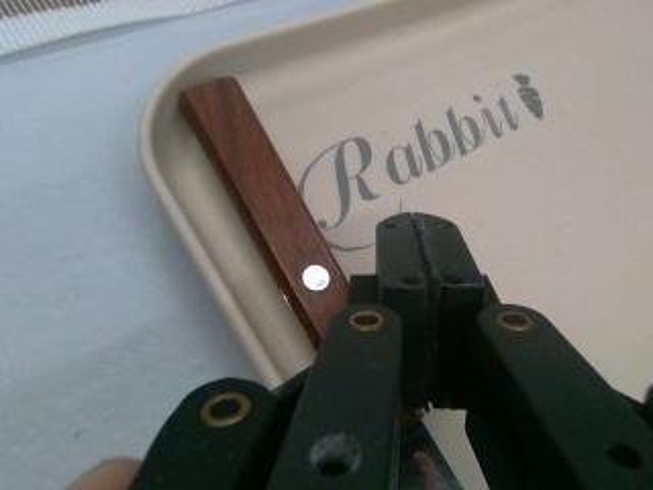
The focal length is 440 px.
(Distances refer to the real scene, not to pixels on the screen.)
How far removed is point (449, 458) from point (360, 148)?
0.085 m

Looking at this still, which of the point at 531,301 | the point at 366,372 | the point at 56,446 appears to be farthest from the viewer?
the point at 531,301

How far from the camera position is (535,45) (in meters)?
0.164

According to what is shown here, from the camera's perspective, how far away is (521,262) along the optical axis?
0.124 meters

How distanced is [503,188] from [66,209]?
12.1 centimetres

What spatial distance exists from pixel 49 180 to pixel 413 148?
0.323ft

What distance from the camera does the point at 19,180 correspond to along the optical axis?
118mm

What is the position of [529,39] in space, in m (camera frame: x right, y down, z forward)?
(0.079, -0.080, 0.165)

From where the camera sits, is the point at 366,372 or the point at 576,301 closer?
the point at 366,372

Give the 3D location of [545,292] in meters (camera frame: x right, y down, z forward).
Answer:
(0.063, 0.014, 0.121)

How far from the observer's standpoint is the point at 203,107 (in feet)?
0.379

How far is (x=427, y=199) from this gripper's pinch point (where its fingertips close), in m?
0.025

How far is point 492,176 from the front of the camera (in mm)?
134

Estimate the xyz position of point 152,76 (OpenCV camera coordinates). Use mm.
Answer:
(-51, -50, 136)

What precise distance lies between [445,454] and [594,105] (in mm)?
137

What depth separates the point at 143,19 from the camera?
0.145 metres

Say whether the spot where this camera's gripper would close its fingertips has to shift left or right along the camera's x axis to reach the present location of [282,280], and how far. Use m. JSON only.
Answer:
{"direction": "left", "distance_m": 0.030}

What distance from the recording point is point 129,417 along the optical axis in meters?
0.098

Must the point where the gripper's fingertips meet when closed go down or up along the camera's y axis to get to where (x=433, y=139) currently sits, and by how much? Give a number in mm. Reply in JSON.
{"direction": "up", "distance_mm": 35}

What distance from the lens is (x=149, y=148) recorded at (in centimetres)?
10.7

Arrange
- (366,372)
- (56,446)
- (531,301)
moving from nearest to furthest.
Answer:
1. (366,372)
2. (56,446)
3. (531,301)

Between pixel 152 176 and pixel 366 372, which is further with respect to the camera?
pixel 152 176

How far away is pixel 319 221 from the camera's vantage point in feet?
0.392

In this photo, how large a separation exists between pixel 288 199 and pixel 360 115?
0.045m

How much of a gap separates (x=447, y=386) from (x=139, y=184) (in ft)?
0.302

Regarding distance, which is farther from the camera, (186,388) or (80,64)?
(80,64)

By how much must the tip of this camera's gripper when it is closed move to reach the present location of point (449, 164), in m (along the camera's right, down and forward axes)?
(0.018, -0.027, 0.024)
